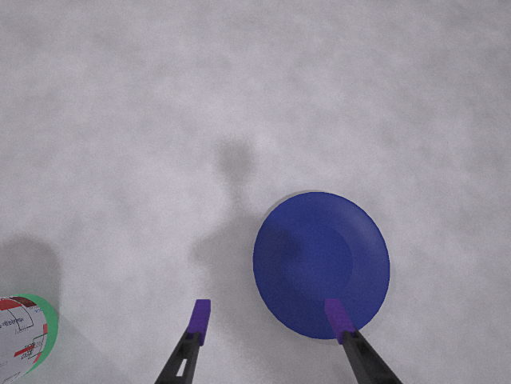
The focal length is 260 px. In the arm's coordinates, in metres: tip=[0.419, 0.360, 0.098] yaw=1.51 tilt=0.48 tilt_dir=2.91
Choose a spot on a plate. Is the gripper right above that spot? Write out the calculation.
Plate: at (320, 262)
Spot straight below the gripper: (245, 280)
Offset right in the image ≈ 0.080 m
Offset up in the image ≈ 0.018 m
Image right, in the arm's axes = (cos(yaw), sin(yaw)) = (cos(1.51), sin(1.51)) = (0.061, 0.998)
Image up, in the arm's axes = (-sin(yaw), cos(yaw)) = (-0.998, 0.061)
Move = offset right × image right + offset up × image up = 0.080 × (0.061, 0.998) + 0.018 × (-0.998, 0.061) = (-0.013, 0.081) m
New position = tip + move = (0.419, 0.360) + (-0.013, 0.081) = (0.406, 0.441) m
Length of the move = √((-0.013)² + 0.081²) = 0.082 m
Lined up (within 0.02 m)? 0.082 ≥ 0.02, so no
